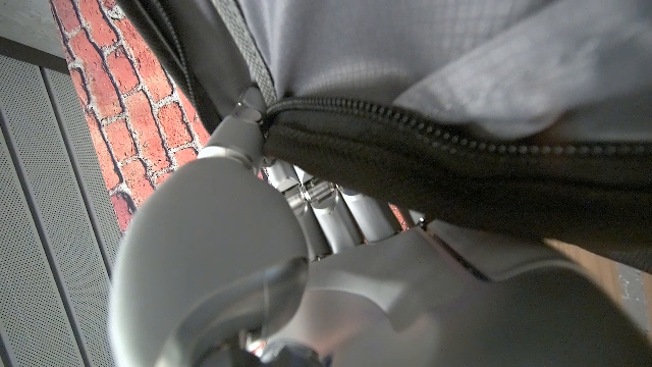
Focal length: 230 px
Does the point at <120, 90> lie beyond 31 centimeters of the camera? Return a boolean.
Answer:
true
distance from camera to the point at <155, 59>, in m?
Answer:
0.514 meters.
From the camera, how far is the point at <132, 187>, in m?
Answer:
Somewhere near 0.551 meters.
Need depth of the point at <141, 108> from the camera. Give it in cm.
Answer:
53.5 centimeters or so.
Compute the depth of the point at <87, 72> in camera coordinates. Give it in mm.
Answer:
Somewhere near 540 millimeters.
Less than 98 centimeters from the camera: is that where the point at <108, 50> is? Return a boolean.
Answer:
true
